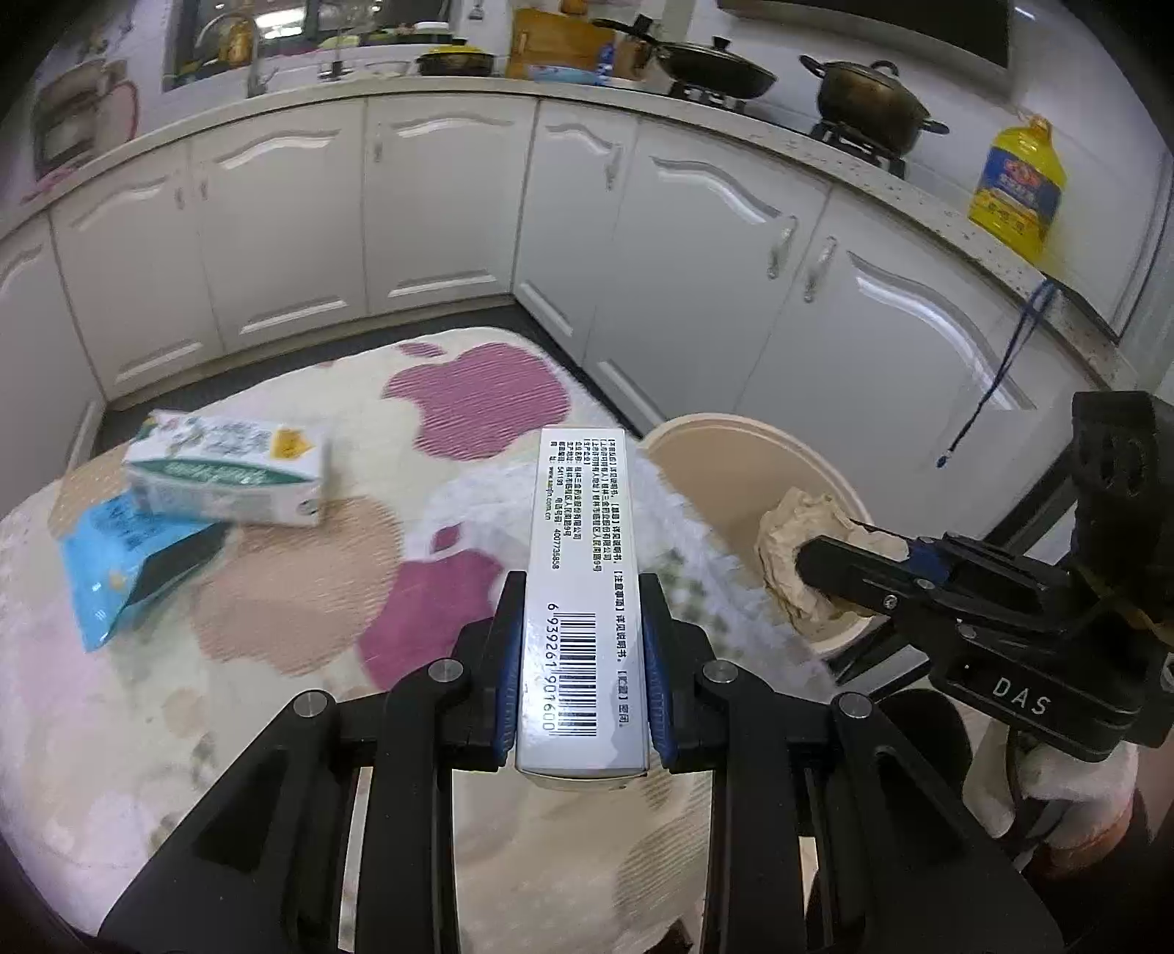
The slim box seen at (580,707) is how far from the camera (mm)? approx. 88mm
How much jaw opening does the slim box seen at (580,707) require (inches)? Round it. approx. 1in
